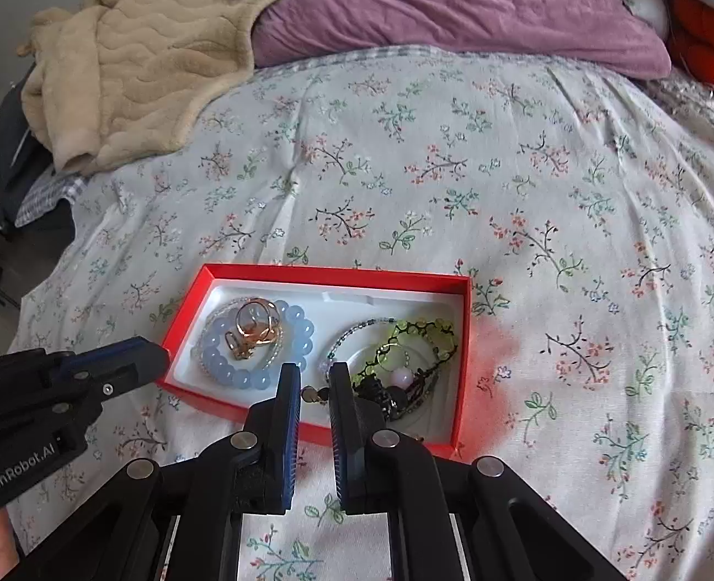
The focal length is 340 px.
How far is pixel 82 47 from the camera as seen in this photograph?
44.2 centimetres

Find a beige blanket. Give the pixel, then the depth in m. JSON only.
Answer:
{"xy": [133, 58], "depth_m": 0.500}

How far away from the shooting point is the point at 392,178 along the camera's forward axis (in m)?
0.310

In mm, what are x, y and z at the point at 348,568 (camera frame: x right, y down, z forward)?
(1, 158, 146)

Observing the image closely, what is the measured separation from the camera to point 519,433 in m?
0.167

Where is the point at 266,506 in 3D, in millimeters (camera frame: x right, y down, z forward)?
(-18, 48, 62)

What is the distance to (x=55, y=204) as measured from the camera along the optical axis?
0.606 m

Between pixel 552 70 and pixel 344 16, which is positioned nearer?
pixel 552 70

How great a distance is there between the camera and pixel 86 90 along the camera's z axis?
1.533 feet

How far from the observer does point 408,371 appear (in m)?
0.171

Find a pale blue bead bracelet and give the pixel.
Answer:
[221,356]

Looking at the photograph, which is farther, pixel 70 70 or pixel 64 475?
pixel 70 70

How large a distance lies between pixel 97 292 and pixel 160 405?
0.229 m

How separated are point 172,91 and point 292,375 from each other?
65.1 centimetres

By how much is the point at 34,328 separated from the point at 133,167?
0.307 meters

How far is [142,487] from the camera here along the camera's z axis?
52mm

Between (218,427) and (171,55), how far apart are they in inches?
25.45

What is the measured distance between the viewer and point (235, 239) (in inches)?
11.83

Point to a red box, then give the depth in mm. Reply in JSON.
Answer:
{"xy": [462, 356], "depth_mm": 158}

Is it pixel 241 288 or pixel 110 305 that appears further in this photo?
pixel 110 305
